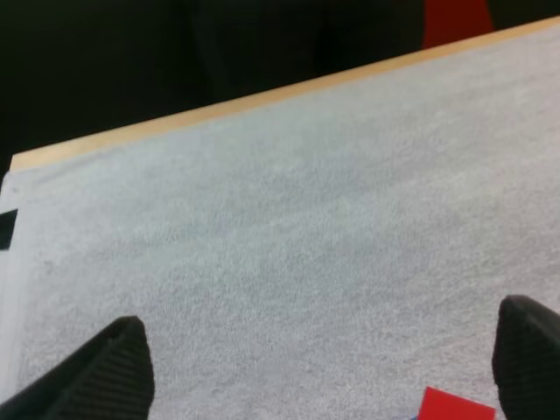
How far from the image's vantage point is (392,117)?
652mm

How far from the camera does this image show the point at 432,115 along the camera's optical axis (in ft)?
2.116

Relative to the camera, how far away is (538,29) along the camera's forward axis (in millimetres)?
774

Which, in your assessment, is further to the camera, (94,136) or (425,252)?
(94,136)

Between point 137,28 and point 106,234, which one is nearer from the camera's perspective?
point 106,234

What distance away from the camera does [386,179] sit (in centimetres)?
56.4

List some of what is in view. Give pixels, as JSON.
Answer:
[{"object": "red cube", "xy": [457, 407]}]

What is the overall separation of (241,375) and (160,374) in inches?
2.58

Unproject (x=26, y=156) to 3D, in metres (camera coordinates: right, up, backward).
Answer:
(-0.343, 0.082, -0.698)

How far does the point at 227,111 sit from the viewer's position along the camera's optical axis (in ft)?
2.351

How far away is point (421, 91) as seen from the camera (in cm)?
68.8

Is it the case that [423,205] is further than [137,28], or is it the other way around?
[137,28]

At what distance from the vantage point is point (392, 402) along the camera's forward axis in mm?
378

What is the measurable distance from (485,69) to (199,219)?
0.430 meters

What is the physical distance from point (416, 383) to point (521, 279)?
134 mm

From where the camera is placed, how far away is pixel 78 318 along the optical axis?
476 mm

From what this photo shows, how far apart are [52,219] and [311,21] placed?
17.16 inches

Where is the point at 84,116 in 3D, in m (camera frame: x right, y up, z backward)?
(-0.306, 0.152, -0.795)
